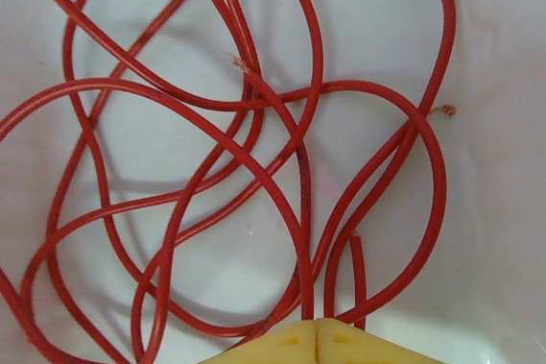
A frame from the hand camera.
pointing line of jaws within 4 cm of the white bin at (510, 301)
no
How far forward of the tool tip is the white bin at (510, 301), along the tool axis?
1.2 cm
